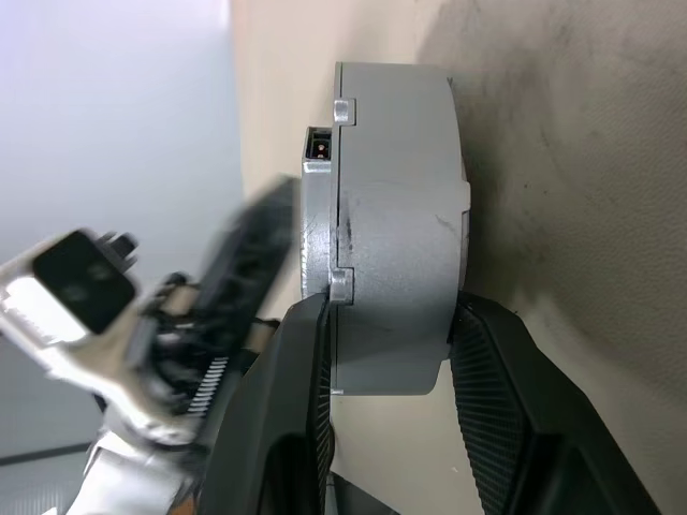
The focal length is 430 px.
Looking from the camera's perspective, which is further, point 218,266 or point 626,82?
point 218,266

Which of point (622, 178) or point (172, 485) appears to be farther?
point (172, 485)

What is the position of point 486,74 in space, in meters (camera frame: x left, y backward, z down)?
(-0.040, -0.114, -0.050)

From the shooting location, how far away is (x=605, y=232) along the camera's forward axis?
86 mm

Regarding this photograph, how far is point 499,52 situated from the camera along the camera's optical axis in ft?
0.357

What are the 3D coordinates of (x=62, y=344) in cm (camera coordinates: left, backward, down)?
(10.5, -15.9, 3.3)

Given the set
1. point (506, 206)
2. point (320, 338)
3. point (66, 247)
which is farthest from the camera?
point (66, 247)

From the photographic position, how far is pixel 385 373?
9.6 cm

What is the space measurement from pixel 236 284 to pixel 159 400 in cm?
6.1

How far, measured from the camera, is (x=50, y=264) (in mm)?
157

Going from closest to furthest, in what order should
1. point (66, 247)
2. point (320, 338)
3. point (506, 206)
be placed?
point (320, 338) < point (506, 206) < point (66, 247)

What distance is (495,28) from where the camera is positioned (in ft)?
0.359

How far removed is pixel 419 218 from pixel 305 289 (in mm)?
28

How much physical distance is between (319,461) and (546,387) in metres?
0.036

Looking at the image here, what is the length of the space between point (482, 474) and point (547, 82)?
8.4 centimetres

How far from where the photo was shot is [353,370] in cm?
9.5

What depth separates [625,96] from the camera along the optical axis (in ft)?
0.260

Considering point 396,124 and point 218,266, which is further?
point 218,266

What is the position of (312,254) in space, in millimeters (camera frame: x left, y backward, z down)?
(5, -90, -1)

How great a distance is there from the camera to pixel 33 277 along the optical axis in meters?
0.151

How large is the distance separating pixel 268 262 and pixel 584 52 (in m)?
0.105

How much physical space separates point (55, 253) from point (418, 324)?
0.478ft

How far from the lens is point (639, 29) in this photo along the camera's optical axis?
76 mm
